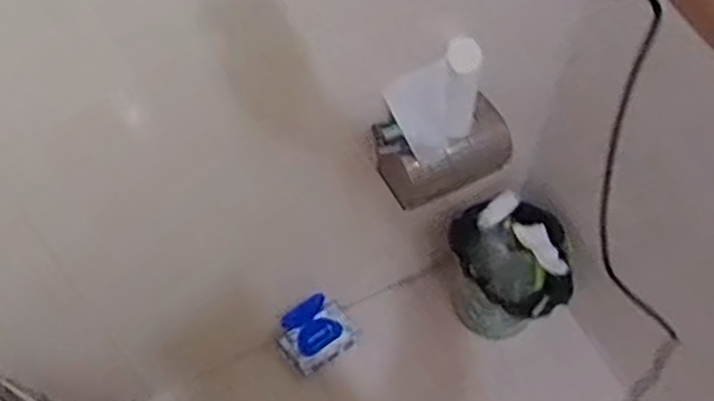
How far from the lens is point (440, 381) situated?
152.4 centimetres

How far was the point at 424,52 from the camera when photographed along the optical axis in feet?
3.592

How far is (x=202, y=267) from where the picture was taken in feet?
4.648

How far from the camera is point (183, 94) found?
1.258m

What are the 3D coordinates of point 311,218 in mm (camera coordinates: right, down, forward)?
(-93, 36, 1472)

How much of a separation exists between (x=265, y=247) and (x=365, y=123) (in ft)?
1.311

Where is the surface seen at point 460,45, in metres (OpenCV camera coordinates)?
(0.155, -0.233, 1.084)

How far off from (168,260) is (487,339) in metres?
0.670

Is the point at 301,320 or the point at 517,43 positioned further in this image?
the point at 301,320

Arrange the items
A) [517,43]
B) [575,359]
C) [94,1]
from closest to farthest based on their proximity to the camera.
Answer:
[94,1], [517,43], [575,359]

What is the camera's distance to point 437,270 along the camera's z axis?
161.3cm

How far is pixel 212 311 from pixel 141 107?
1.446 ft

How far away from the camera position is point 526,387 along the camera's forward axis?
57.05 inches

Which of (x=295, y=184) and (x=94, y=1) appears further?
(x=295, y=184)

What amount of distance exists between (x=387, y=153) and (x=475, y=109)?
15.9 cm

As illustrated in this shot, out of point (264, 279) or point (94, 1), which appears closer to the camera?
point (94, 1)

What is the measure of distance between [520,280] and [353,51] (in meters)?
0.584

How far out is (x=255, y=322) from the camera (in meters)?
1.494

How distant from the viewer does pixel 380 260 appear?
1555 millimetres

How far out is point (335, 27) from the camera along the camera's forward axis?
3.630ft

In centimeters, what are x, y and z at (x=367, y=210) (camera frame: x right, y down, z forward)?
(2.1, 2.1, 149.8)

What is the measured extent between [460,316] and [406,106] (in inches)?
23.05

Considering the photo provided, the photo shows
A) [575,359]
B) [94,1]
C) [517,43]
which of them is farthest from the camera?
[575,359]
